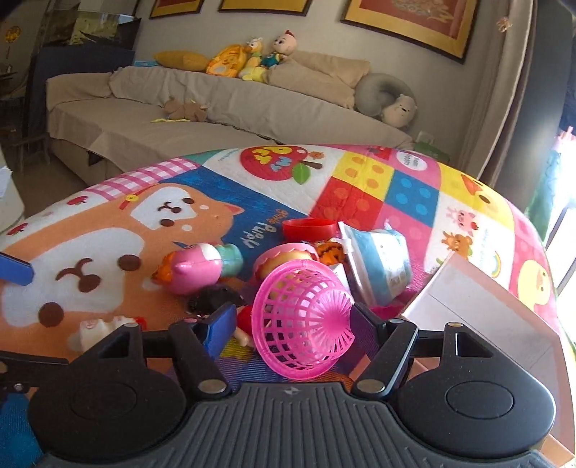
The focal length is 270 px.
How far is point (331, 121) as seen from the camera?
1.11 m

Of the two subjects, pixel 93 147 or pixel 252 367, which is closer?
pixel 252 367

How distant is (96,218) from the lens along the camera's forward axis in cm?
23.0

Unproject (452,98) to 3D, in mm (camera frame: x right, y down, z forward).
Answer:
(801, -723, 1018)

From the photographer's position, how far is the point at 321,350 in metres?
0.13

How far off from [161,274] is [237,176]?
0.28m

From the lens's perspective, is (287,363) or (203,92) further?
(203,92)

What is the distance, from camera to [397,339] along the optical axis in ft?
0.26

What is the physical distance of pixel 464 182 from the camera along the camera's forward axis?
487 millimetres

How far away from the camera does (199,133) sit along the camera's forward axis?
1.00 meters

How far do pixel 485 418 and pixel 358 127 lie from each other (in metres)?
1.21

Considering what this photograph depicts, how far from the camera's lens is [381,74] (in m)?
1.07

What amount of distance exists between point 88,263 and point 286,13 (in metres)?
1.71

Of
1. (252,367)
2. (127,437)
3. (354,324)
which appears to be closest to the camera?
(127,437)

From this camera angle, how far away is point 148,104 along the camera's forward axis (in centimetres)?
138.9

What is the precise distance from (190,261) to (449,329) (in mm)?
161

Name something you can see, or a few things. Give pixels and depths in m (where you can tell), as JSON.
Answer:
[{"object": "pink egg toy", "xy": [196, 266], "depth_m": 0.180}, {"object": "blue-and-white packet", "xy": [377, 266], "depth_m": 0.232}, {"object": "open cardboard box", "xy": [478, 309]}, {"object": "red lid", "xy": [309, 227], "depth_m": 0.295}, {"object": "pink basket", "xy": [306, 320], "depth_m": 0.132}]

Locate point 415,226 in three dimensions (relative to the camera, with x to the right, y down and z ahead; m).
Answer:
(0.207, -0.029, 0.416)
